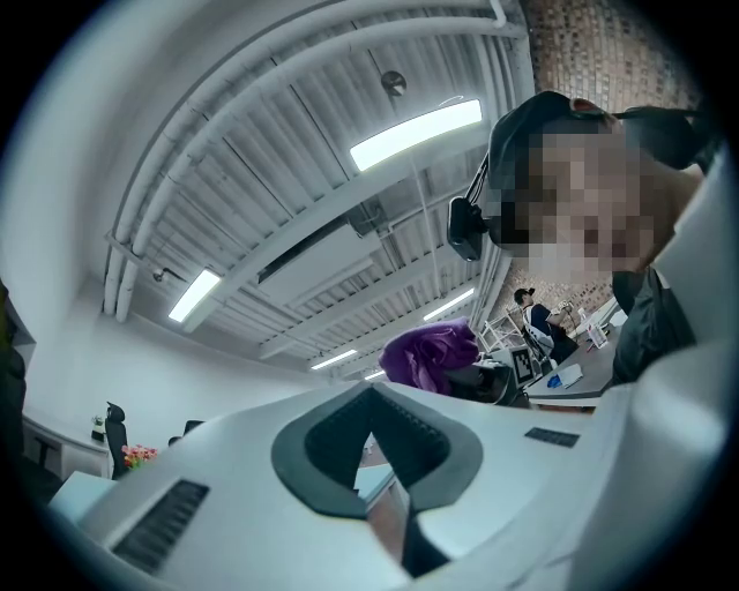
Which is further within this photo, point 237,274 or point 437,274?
point 437,274

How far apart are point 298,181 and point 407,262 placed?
2.281 meters

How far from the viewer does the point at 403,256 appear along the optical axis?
3.098 m

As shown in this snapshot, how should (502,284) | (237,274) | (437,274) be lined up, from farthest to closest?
1. (502,284)
2. (437,274)
3. (237,274)

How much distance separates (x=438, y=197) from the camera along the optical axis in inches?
79.88

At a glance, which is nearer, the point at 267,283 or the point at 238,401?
the point at 267,283

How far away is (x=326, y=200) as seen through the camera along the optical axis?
70.41 inches

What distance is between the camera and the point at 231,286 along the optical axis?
202.6 cm

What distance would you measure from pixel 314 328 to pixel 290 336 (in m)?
0.595

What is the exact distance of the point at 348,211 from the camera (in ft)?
7.054

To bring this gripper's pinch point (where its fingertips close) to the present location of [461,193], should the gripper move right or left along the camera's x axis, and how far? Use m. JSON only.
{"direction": "right", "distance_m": 1.273}

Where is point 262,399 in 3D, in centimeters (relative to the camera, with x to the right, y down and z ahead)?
(-239.3, 235.8, 322.1)

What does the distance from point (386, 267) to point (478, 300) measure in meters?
3.347

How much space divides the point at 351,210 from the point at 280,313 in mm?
2405

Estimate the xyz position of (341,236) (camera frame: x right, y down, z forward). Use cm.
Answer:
(-32.6, -70.4, 197.2)

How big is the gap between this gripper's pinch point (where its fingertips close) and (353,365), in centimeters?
596.0

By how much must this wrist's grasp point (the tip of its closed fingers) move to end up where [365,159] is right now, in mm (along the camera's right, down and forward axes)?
(-35, -1134, 1065)

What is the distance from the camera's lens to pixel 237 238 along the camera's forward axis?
1.892 m

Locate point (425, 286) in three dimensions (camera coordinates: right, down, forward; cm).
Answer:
(137.2, -21.4, 409.6)

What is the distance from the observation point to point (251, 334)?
3.442 m

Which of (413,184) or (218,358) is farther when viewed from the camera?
(218,358)

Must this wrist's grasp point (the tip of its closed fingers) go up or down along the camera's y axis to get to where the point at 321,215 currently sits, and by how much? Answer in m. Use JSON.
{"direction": "up", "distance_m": 0.919}

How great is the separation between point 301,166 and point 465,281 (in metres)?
4.648

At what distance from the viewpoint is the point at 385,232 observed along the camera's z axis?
7.038 ft

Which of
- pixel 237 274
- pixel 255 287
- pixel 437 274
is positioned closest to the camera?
pixel 237 274

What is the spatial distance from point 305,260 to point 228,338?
287.1cm

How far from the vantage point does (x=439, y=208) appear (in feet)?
8.106
